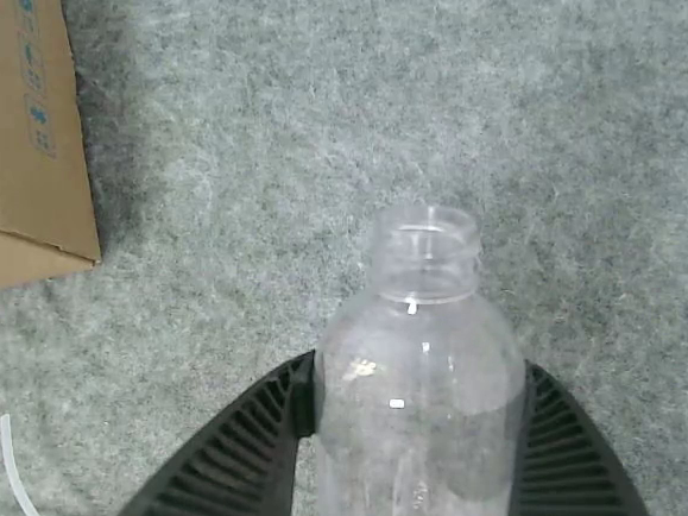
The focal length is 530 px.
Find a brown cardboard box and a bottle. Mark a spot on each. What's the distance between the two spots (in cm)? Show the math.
Brown cardboard box: pixel (46, 238), depth ≈ 17.7 cm
Bottle: pixel (421, 371), depth ≈ 11.1 cm
Difference across the image ≈ 12.4 cm
Depth difference = 17.7 − 11.1 = 6.6 cm
Straight-line distance = √(difference across the image² + depth difference²) = √(12.4² + 6.6²) = 14.0 cm
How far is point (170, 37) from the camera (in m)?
0.227
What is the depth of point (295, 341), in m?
0.205
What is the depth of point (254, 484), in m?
0.093
